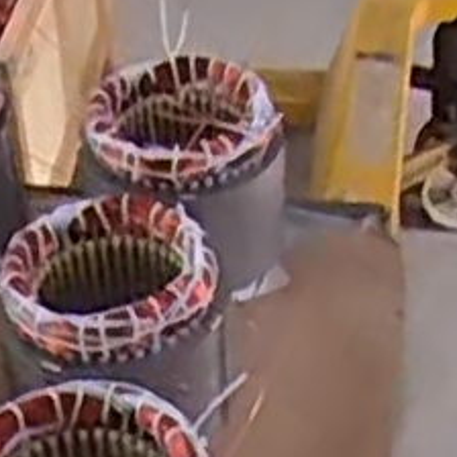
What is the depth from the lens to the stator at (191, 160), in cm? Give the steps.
Opposite edges: (228, 61), (230, 295)
Physical span across the view ≈ 18.4 cm
Span in pixels = sqrt((230 - 228)^2 + (295 - 61)^2) = 234 px
Focal length ≈ 1290 px
Distance = focal length * physical span / span in pixels = 1290 * 18.4 / 234 = 101.4 cm
